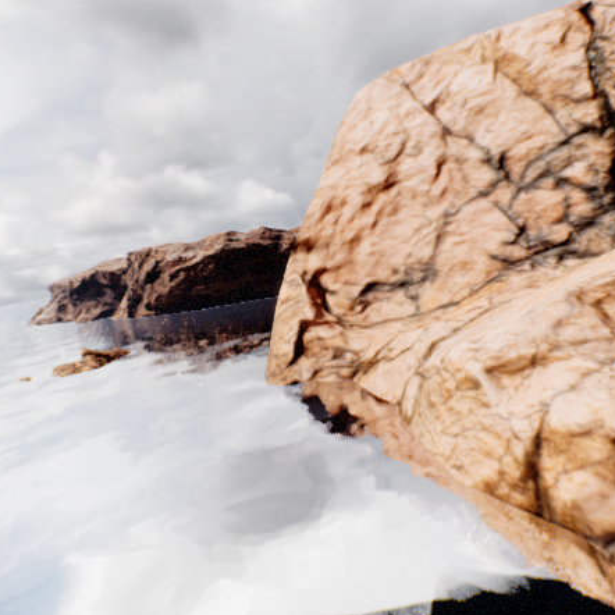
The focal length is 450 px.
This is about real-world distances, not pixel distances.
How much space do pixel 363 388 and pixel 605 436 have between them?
1720 cm

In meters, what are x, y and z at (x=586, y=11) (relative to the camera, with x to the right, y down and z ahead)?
(20.98, -22.65, 35.33)

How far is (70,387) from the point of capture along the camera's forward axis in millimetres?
44266

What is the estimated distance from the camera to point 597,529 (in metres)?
15.6

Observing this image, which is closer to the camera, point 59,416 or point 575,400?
point 575,400

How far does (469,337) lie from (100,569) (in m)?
19.6

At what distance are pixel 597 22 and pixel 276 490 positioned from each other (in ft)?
131

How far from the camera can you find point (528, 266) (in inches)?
1395

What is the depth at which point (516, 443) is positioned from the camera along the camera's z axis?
59.3ft

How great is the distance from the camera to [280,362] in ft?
120

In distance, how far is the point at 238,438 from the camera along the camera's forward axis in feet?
87.2

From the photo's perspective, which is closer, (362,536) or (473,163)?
(362,536)

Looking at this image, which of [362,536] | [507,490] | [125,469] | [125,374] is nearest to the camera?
[362,536]

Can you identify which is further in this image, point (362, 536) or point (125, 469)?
point (125, 469)

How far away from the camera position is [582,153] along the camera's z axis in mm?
35120

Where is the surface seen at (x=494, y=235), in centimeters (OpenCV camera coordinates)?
(1470, -589, 3752)

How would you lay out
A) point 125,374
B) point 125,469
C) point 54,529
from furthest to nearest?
point 125,374, point 125,469, point 54,529

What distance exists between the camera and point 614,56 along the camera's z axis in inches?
1308

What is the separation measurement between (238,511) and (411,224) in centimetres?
3053

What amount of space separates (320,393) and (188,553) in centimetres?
1666

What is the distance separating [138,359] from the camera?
52960 millimetres

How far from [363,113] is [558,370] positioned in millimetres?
37516

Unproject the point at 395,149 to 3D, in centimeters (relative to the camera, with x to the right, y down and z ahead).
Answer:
(854, -1583, 4471)
